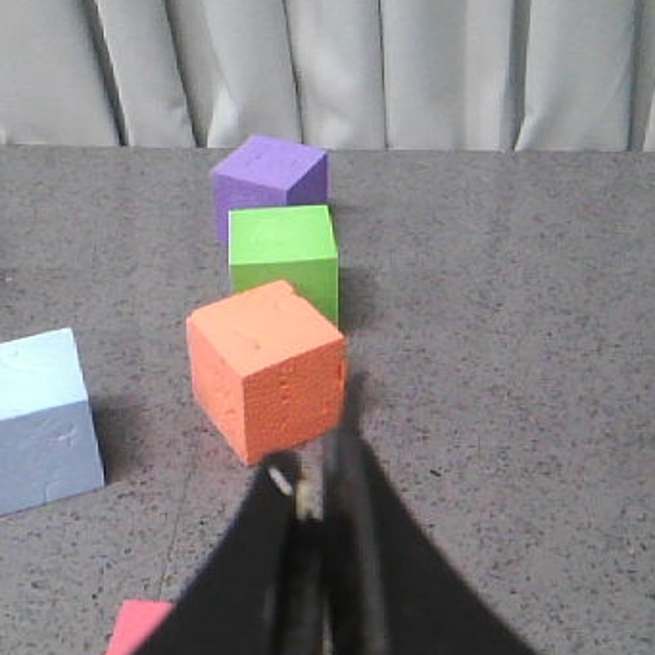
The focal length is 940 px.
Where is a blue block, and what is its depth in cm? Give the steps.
Pixel: (24, 425)
Edges: (4, 343), (42, 502)
Size in pixels = sqrt((42 - 4)^2 + (502 - 343)^2) = 163 px
Physical size ≈ 8.0 cm
Distance = focal length * physical size / size in pixels = 940 * 8.0 / 163 = 46.1 cm
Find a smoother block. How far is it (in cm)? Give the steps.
Pixel: (266, 354)
Edges: (238, 293), (301, 440)
Size in pixels = sqrt((301 - 238)^2 + (440 - 293)^2) = 160 px
Physical size ≈ 8.3 cm
Distance = focal length * physical size / size in pixels = 940 * 8.3 / 160 = 48.8 cm
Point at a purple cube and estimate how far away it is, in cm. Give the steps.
Pixel: (266, 171)
Edges: (215, 198), (326, 154)
Size in pixels = sqrt((326 - 215)^2 + (198 - 154)^2) = 119 px
Physical size ≈ 8.0 cm
Distance = focal length * physical size / size in pixels = 940 * 8.0 / 119 = 63.2 cm
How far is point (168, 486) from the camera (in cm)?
47.2
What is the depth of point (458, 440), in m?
0.49
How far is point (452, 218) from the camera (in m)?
0.68
